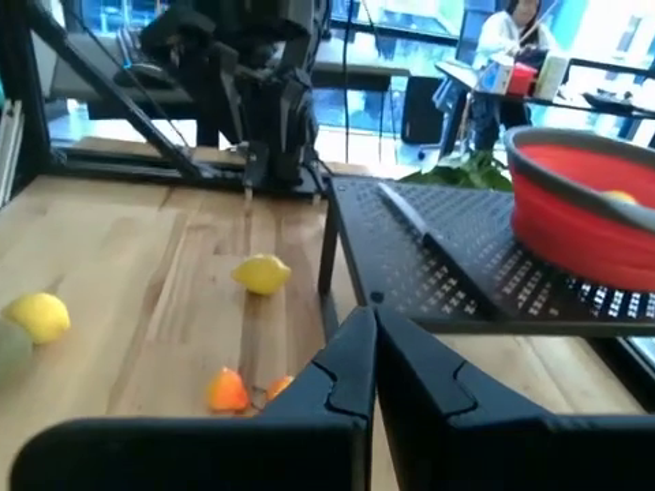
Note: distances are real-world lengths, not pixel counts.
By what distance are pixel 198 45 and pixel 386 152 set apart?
10.499 feet

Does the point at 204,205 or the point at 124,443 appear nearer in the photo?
the point at 124,443

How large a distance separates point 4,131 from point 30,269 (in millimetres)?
237

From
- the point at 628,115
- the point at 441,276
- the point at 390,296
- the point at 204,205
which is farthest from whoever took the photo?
the point at 628,115

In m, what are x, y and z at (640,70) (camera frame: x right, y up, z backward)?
(2.560, 1.433, -3.520)

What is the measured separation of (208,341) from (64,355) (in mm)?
120

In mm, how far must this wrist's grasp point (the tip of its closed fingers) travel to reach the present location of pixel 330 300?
392

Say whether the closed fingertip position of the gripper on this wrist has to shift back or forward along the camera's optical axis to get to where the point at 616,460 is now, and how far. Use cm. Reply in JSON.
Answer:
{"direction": "back", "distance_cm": 7.4}

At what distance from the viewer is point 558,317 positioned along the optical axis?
0.967ft

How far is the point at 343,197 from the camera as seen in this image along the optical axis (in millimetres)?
419

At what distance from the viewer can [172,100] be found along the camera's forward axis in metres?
0.91

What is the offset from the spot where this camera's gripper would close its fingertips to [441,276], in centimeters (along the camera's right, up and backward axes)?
(7.1, -0.4, -21.4)

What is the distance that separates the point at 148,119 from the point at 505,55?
86.00 inches

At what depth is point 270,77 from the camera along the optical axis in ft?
1.47

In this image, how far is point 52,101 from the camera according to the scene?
818 mm

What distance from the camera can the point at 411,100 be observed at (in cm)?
350.8

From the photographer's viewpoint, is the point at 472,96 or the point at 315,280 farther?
the point at 472,96

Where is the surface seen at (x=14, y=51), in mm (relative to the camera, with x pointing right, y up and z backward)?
(-400, 248, -569)

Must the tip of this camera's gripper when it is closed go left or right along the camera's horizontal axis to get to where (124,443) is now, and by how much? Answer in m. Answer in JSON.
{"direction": "left", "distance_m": 0.029}

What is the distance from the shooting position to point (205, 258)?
538 mm

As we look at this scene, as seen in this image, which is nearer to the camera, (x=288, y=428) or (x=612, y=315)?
(x=288, y=428)

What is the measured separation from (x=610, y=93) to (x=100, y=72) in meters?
2.86

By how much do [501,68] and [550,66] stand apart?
0.29m

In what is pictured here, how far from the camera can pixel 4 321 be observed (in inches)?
13.83

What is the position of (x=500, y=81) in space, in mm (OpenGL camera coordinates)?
(879, 836, -2218)

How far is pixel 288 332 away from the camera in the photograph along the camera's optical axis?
17.63 inches

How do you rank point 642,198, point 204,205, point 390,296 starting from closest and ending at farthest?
point 390,296 → point 642,198 → point 204,205
